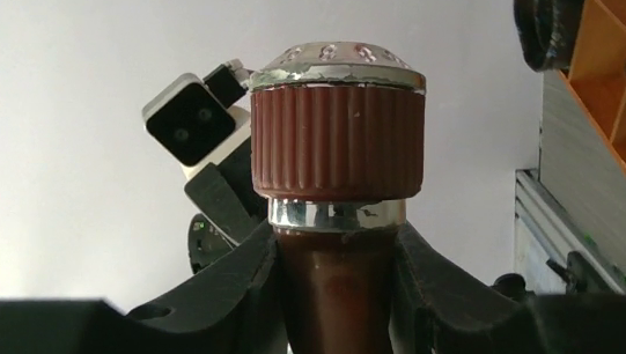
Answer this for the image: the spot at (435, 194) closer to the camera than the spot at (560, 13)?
No
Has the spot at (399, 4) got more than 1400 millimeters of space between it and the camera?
No
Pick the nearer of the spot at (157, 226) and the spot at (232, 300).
The spot at (232, 300)
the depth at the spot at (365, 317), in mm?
97 millimeters
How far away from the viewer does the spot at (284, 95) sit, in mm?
93 millimeters
